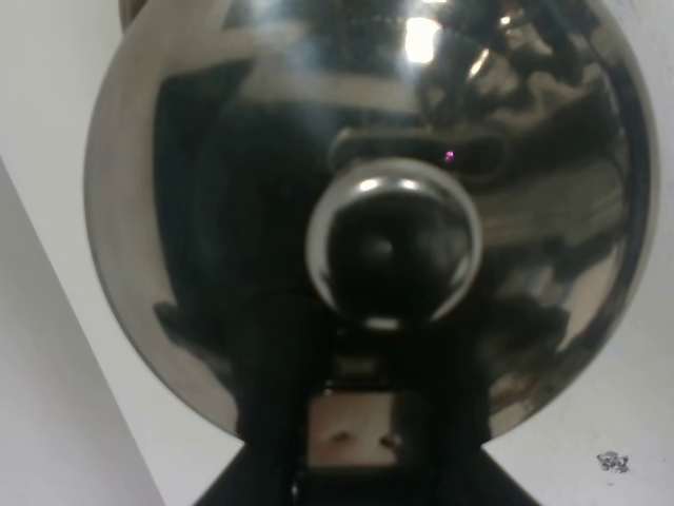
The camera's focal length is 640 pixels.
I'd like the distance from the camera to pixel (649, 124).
Roughly 163 mm.
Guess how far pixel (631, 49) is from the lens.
Roughly 159 mm from the viewpoint.
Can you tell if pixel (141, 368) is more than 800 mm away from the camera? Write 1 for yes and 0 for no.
0
